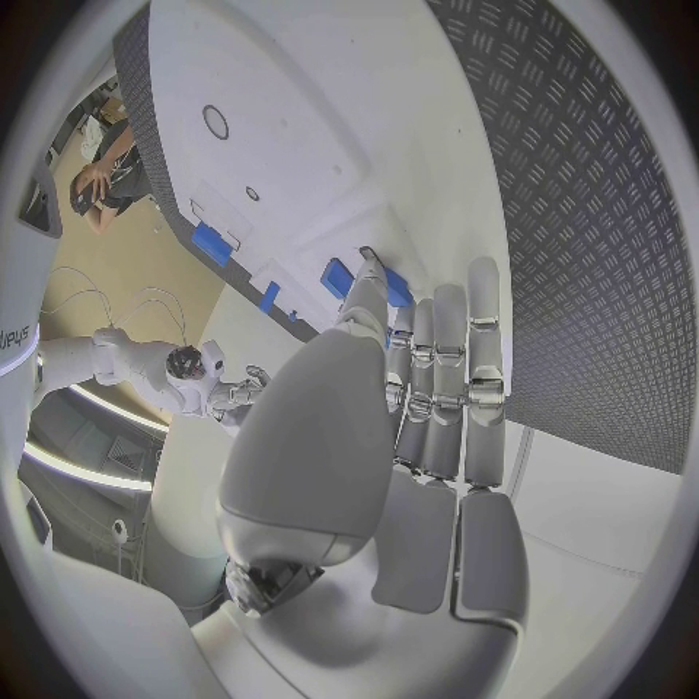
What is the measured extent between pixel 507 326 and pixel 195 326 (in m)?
1.422

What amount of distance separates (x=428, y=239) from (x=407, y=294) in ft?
0.124

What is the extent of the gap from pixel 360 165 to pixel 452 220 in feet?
0.156

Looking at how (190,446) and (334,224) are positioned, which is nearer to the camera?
(334,224)

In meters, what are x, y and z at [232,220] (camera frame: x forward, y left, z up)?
(0.157, 0.117, 0.101)

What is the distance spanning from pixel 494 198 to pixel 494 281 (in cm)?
3.5

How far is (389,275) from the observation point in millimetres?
119

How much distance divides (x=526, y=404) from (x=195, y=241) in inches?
18.10

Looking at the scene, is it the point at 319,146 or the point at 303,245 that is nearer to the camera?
the point at 319,146

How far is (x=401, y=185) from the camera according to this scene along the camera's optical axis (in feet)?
0.257

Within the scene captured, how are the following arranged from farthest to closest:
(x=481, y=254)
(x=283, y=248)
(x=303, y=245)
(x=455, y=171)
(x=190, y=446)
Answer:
1. (x=190, y=446)
2. (x=283, y=248)
3. (x=303, y=245)
4. (x=481, y=254)
5. (x=455, y=171)

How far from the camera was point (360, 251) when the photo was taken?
119mm

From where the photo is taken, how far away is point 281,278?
0.230m

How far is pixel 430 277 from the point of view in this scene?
0.394 ft

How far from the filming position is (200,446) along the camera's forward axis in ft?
3.313

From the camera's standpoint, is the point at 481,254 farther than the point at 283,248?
No

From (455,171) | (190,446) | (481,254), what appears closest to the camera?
(455,171)

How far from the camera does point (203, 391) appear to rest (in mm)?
278

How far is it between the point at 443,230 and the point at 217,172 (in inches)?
6.50

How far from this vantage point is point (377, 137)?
0.064 metres

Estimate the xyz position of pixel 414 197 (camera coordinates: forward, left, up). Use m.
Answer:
(0.080, -0.029, 0.058)

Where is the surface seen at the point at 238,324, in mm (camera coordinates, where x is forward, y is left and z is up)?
(1109, 712, 131)

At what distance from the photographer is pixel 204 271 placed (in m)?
1.007
